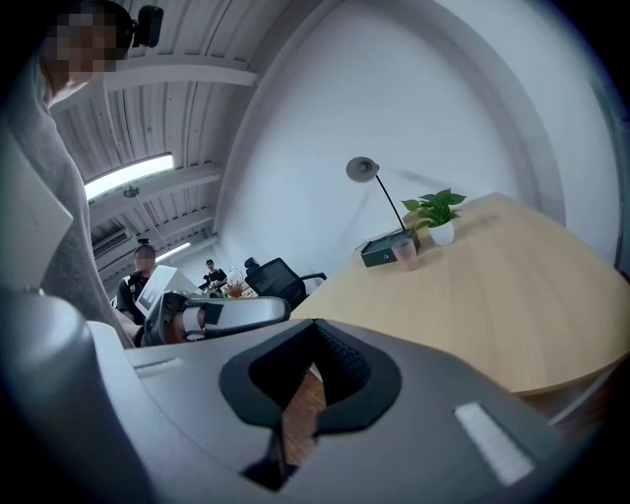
Query: Determine whether the point at column 280, row 281 is located at a distance greater than 70 inches from the camera. Yes or no?
Result: No
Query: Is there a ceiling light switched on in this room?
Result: Yes, a long ceiling light is glowing on the left.
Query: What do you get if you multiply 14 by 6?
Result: Multiplying 14 by 6 gives 84.
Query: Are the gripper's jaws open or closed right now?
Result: The gripper's jaws are open, with a gap between them.
Query: distance from camera to the point at column 302, row 230 (inches)? No need to be exact.
Result: 64
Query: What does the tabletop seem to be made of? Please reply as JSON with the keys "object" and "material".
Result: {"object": "tabletop", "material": "wood"}
Query: Next: the spot at column 435, row 218 or the point at column 212, row 211, which is closer to the camera?
Result: spot at column 435, row 218
